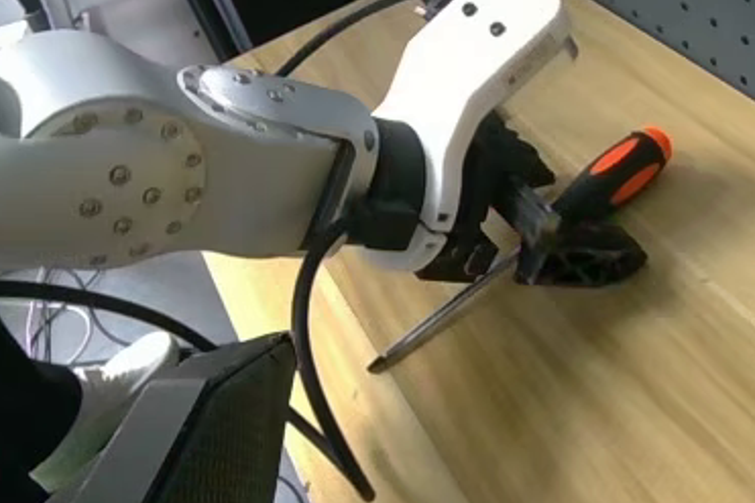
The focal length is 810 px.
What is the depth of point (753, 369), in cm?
32.1
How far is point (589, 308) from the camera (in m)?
0.36
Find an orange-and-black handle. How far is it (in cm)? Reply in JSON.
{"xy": [627, 168], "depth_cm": 38.5}
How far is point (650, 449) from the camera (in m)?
0.31
